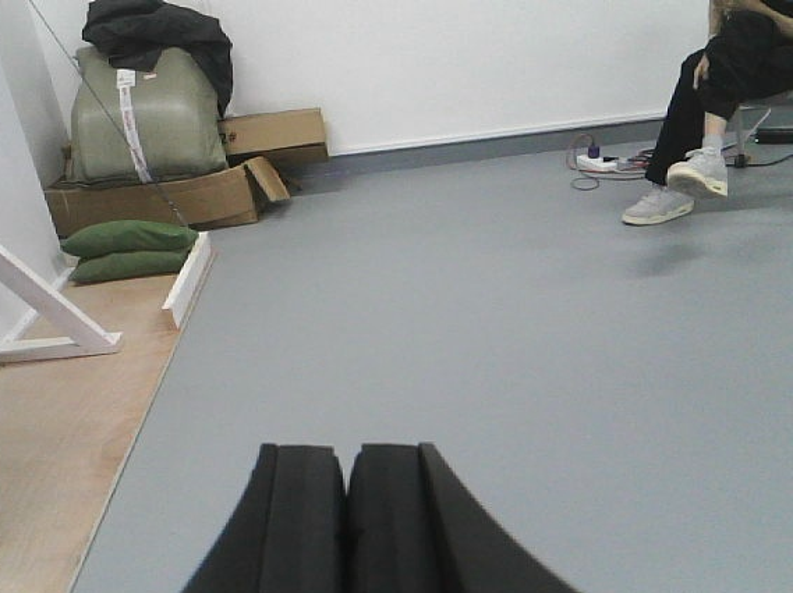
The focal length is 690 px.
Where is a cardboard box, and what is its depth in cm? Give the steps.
Pixel: (289, 138)
Edges: (270, 112), (276, 166)
Apparent size = sqrt((276 - 270)^2 + (166 - 112)^2) = 54 px
Real size: about 23.6 cm
Depth = focal length * real size / apparent size = 690 * 23.6 / 54 = 301.6 cm
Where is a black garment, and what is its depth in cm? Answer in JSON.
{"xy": [131, 31], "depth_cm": 285.4}
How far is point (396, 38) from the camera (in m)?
3.15
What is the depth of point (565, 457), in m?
1.45
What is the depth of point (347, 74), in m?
3.23
